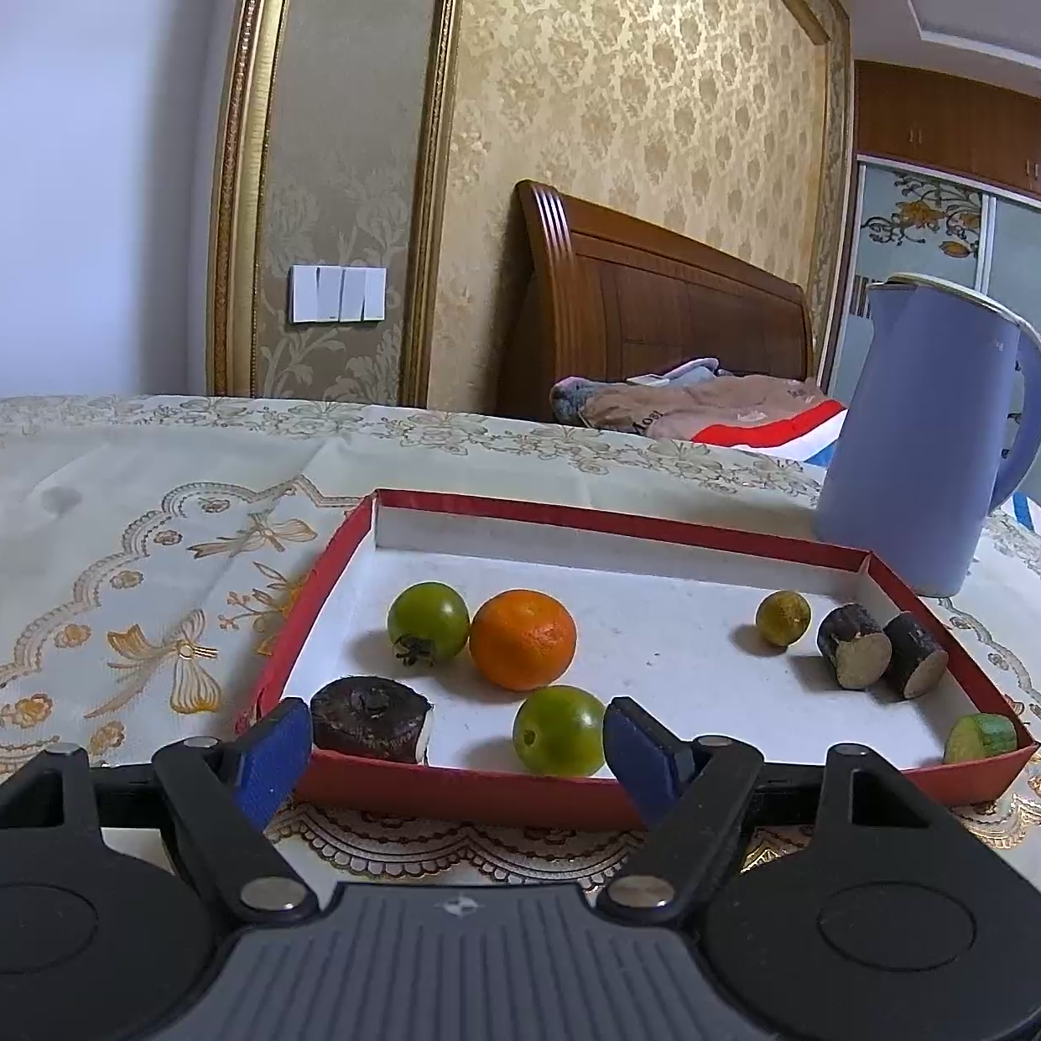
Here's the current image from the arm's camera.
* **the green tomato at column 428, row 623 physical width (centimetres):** 3.4
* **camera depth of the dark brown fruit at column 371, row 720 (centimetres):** 19.6
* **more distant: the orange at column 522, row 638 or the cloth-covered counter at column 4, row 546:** cloth-covered counter
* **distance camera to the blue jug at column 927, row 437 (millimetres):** 356
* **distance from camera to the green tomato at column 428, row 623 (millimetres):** 249
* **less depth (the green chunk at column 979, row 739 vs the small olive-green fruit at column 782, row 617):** green chunk
